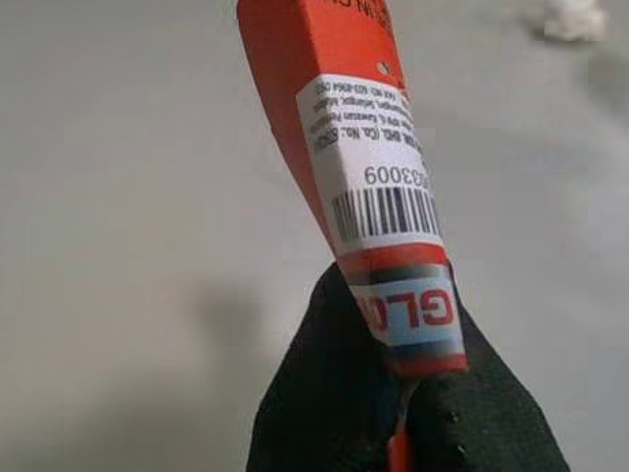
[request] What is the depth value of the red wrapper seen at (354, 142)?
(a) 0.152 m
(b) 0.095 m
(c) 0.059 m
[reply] c
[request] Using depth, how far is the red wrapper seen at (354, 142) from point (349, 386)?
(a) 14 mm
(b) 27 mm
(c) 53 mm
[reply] b
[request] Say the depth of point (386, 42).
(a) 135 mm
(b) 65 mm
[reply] b
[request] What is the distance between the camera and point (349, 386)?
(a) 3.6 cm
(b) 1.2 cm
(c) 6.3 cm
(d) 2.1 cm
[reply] c
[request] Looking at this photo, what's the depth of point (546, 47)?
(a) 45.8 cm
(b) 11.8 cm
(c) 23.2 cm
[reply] a
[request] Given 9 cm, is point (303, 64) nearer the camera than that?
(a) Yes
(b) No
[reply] a
